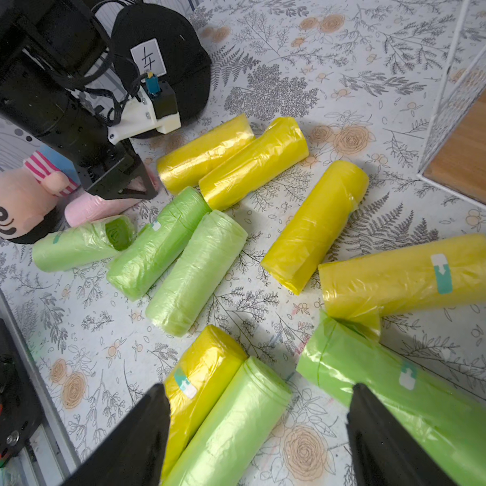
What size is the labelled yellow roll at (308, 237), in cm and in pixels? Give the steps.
True size ≈ 13.1 cm
Endpoints: (278, 280), (358, 167)
Size in pixels = √((358 − 278)² + (280 − 167)²) = 138 px
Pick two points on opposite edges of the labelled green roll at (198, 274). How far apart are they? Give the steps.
True size ≈ 4.9 cm
Endpoints: (177, 261), (216, 286)
Size in pixels = √((216 − 177)² + (286 − 261)²) = 46 px
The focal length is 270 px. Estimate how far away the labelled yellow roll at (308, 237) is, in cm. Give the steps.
Distance from the camera = focal length × true size ÷ size in pixels = 270 × 13.1 ÷ 138 = 25.6 cm
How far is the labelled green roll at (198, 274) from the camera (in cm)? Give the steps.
Distance from the camera = focal length × true size ÷ size in pixels = 270 × 4.9 ÷ 46 = 28.8 cm
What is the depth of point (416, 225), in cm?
27.4
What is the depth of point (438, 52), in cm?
34.0
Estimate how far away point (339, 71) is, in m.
0.384
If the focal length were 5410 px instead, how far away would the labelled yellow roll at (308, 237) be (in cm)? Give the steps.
Distance from the camera = focal length × true size ÷ size in pixels = 5410 × 13.1 ÷ 138 = 513.6 cm
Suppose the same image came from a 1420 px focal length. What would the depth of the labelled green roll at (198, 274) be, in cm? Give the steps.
Distance from the camera = focal length × true size ÷ size in pixels = 1420 × 4.9 ÷ 46 = 151.3 cm
